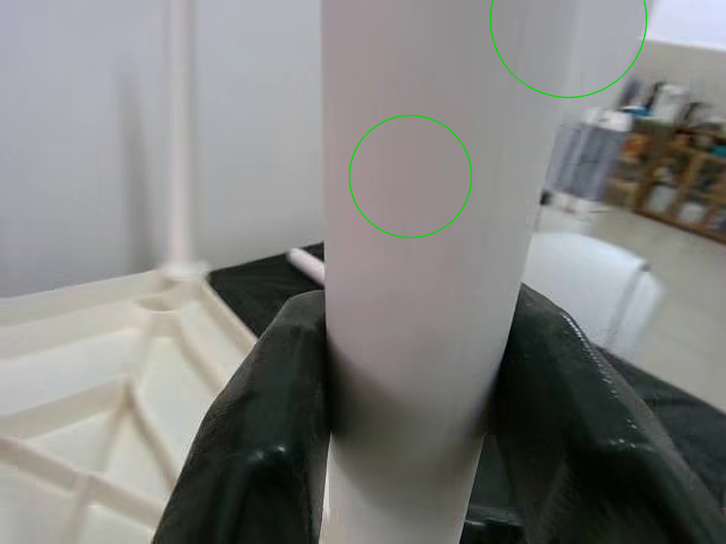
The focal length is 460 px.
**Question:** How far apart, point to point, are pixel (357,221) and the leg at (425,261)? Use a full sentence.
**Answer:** distance from pixel (357,221) to the leg at (425,261) is roughly 1.1 centimetres

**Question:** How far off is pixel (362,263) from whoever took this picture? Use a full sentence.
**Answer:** The distance between the lens and pixel (362,263) is 6.3 centimetres.

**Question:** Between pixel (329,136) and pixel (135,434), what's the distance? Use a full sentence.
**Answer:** Pixel (135,434) lies at a distance from pixel (329,136) of about 37.6 centimetres.

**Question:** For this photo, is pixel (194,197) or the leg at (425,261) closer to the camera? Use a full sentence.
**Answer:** Pixel (194,197) and the leg at (425,261) differ in depth, and the closer of them is the leg at (425,261).

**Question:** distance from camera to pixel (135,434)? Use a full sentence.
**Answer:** Seen from the camera, pixel (135,434) lies at a depth of 35.7 centimetres.

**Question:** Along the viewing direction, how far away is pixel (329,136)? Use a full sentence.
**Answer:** In camera coordinates, pixel (329,136) has a depth of 6.4 centimetres.

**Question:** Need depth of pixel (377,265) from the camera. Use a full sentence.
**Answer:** The camera sees pixel (377,265) at a depth of 6.2 centimetres.

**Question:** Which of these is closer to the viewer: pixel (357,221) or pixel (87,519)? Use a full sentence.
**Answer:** Between pixel (357,221) and pixel (87,519), the one that comes first in depth is pixel (357,221).

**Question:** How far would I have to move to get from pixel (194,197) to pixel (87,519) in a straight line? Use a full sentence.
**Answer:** As the crow flies, pixel (194,197) to pixel (87,519) is 30.9 centimetres.

